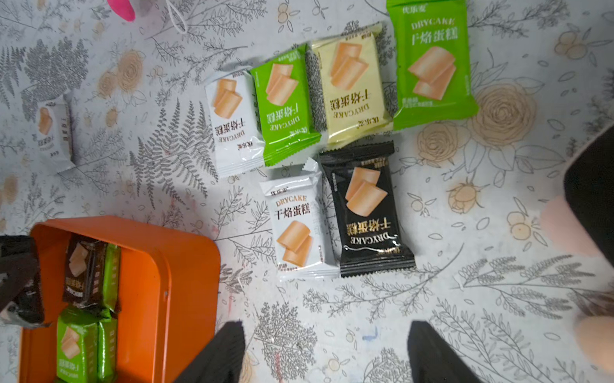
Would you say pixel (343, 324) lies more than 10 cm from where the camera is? yes
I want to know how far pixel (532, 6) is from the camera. 15.3 cm
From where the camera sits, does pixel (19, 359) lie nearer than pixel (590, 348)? no
